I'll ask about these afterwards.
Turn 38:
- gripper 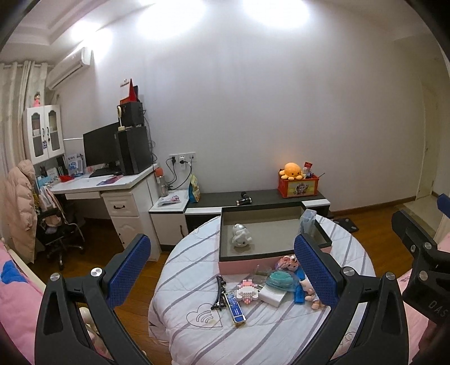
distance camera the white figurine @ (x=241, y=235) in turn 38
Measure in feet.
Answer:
1.4 ft.
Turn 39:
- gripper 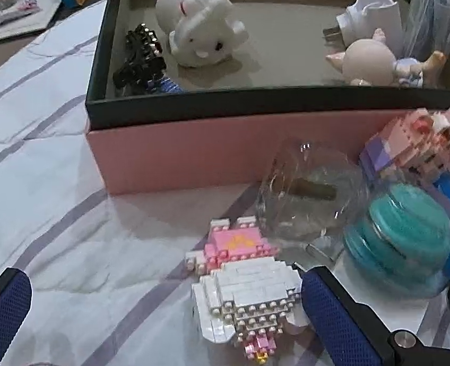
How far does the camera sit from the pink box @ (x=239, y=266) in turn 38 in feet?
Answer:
1.2 ft.
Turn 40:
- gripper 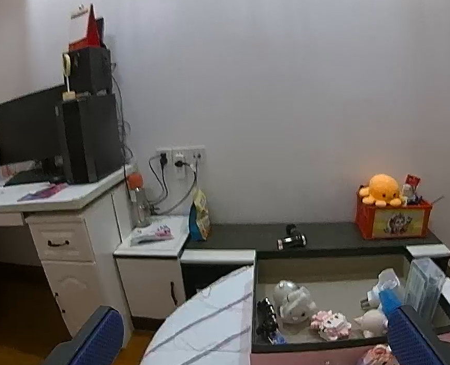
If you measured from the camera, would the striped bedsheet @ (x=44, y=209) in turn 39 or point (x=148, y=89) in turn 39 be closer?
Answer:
The striped bedsheet @ (x=44, y=209) in turn 39.
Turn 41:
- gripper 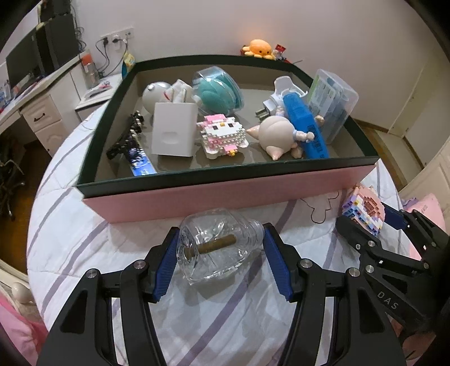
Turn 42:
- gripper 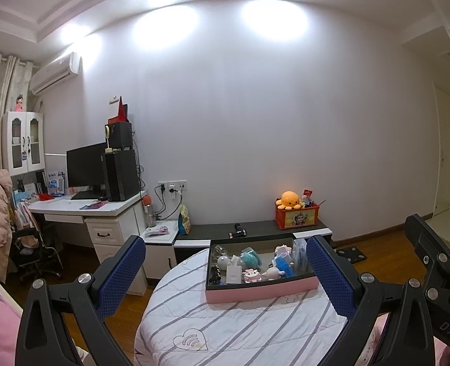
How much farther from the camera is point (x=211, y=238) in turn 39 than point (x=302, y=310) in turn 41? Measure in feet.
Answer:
0.3 ft.
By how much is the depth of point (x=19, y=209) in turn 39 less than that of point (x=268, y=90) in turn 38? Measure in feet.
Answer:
3.7 ft.
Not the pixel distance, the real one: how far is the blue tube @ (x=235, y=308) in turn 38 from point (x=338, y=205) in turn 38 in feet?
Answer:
6.0 ft.
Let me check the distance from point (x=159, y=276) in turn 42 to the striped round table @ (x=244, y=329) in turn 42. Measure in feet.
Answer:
4.1 ft.
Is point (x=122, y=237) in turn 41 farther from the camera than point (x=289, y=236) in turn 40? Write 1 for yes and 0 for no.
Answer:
0
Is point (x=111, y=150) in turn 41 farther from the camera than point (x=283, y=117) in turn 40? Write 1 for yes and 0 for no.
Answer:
0
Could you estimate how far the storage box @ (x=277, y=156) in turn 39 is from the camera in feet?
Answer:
0.5 ft.
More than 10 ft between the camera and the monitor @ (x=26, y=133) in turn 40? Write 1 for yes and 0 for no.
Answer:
0
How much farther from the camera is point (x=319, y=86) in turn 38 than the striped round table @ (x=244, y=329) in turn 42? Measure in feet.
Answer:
2.9 ft.
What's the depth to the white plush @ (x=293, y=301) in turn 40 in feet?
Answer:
1.3 ft.
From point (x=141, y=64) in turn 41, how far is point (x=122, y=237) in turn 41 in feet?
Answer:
0.8 ft.
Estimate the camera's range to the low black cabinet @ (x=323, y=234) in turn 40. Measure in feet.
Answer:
4.5 ft.
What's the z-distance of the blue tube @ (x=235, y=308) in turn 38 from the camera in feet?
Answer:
0.9 ft.
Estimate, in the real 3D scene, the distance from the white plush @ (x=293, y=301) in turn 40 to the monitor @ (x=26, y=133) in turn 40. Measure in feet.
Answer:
5.2 ft.
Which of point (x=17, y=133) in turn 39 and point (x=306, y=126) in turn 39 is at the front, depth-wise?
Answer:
Point (x=306, y=126) in turn 39.
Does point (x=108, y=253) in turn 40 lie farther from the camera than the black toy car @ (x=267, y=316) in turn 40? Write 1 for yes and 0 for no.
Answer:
1
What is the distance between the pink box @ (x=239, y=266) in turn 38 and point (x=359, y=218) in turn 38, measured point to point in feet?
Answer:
6.3 ft.
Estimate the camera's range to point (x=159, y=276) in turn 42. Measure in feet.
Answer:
4.4 ft.
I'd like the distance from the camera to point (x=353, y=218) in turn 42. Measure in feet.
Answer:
5.3 ft.
